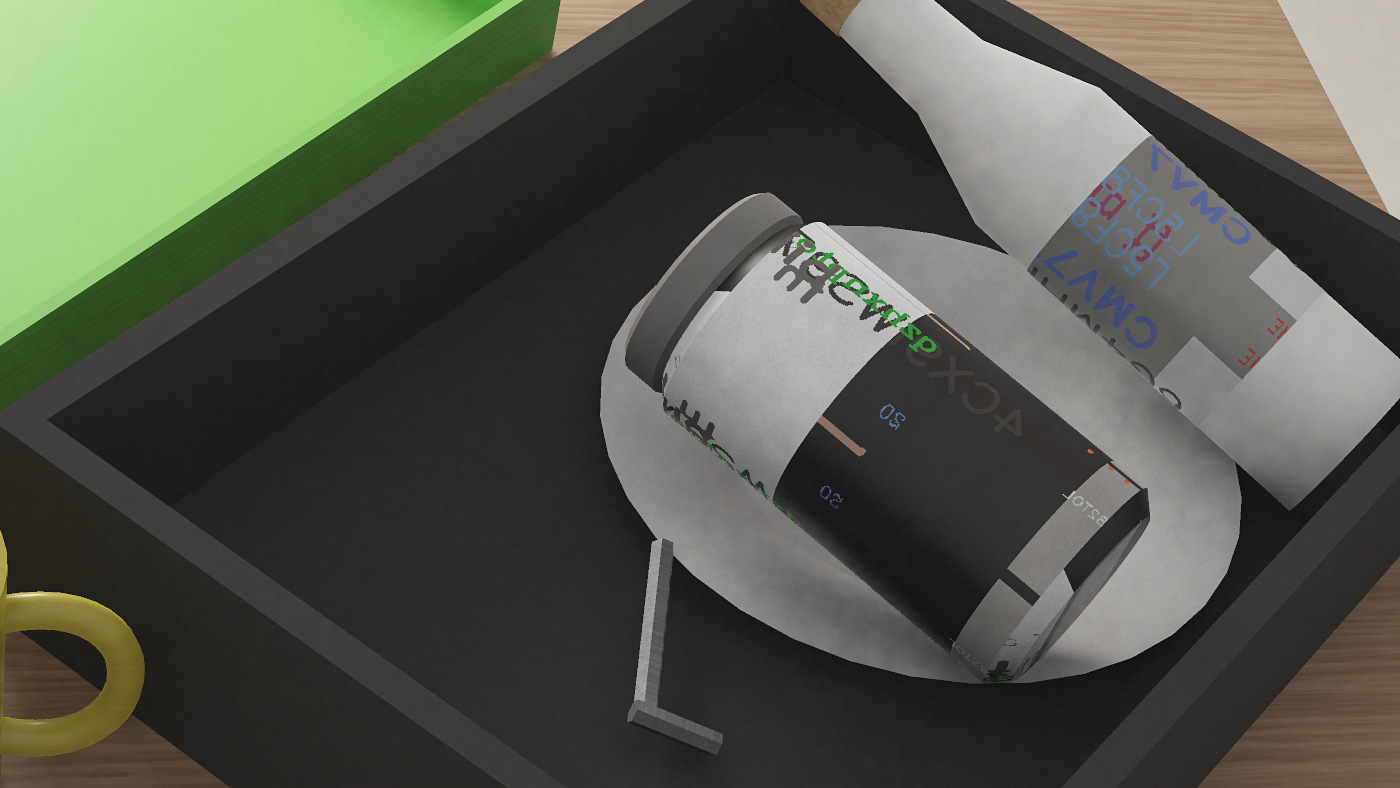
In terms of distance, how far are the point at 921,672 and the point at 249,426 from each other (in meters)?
0.219

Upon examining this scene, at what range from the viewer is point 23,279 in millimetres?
1000

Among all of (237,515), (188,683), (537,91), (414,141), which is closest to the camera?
(188,683)

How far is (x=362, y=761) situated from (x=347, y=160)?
0.295 meters

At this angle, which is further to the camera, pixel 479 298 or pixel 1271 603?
pixel 479 298

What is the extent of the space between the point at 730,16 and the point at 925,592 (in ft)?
0.911

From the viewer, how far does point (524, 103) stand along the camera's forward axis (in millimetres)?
995

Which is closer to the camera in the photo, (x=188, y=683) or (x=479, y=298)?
(x=188, y=683)

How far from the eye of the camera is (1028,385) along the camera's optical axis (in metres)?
1.041

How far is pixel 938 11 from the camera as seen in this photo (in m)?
1.016

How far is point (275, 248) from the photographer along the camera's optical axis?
36.31 inches

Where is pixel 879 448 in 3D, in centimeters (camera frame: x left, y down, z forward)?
(-5.1, 1.6, 88.4)

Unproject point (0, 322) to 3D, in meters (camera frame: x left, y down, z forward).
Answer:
(0.222, -0.023, 0.983)

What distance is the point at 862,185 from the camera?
3.649 ft

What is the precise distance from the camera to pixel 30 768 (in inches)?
33.84

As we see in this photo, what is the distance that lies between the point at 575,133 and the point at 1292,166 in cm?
24.1

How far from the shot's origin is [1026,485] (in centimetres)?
87.8
